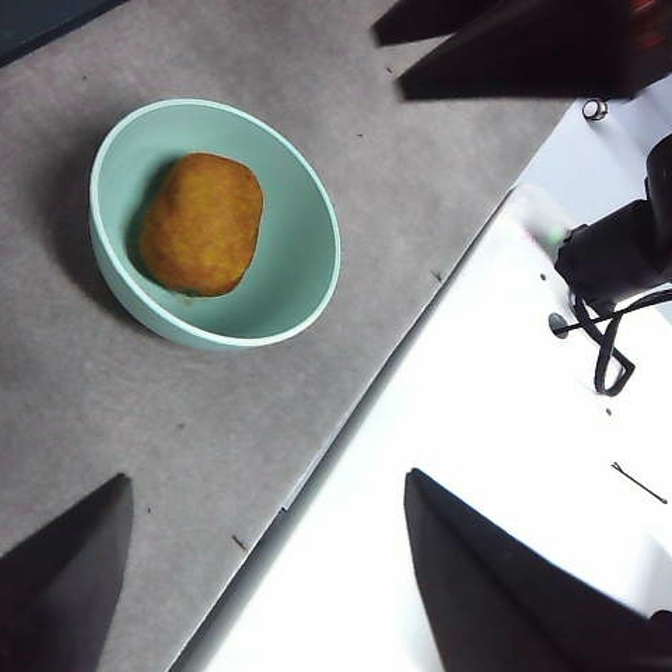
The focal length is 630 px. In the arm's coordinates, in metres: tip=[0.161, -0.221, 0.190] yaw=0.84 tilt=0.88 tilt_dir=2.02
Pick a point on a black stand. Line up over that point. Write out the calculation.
Black stand: pixel (625, 252)
Going straight down, the gripper lands at: (100, 568)
Gap right in the picture ≈ 0.305 m
Gap up in the picture ≈ 0.201 m
Picture right, in the arm's axes = (cos(yaw), sin(yaw)) = (cos(0.84), sin(0.84)) = (0.667, 0.745)
Picture up, in the arm's axes = (-sin(yaw), cos(yaw)) = (-0.745, 0.667)
Move = gap right × picture right + gap up × picture up = 0.305 × (0.667, 0.745) + 0.201 × (-0.745, 0.667) = (0.054, 0.361) m
New position = tip + move = (0.161, -0.221) + (0.054, 0.361) = (0.215, 0.140) m
Length of the move = √(0.054² + 0.361²) = 0.365 m
Already lined up (within 0.02 m)? 0.365 ≥ 0.02, so no
